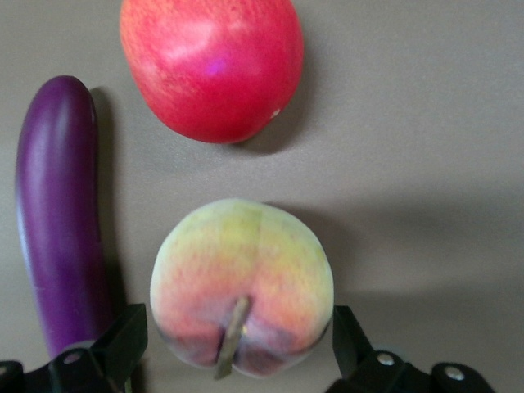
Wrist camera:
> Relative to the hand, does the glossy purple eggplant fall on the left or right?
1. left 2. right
1.
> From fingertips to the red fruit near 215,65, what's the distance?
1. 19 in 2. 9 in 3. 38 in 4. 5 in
4.
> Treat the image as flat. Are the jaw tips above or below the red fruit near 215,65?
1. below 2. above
1.
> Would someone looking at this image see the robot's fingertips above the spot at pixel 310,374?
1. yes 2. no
1.
